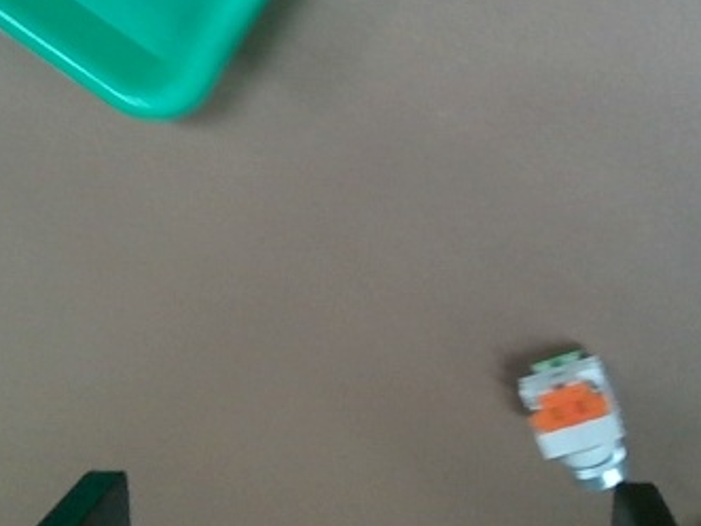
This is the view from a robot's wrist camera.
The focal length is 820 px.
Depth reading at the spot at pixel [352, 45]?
Approximately 34.3 centimetres
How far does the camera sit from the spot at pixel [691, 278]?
Approximately 36.4 centimetres
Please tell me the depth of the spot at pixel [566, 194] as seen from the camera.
Approximately 35.6 centimetres
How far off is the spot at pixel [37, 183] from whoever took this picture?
Approximately 39.5 centimetres
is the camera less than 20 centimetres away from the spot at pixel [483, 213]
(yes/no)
No
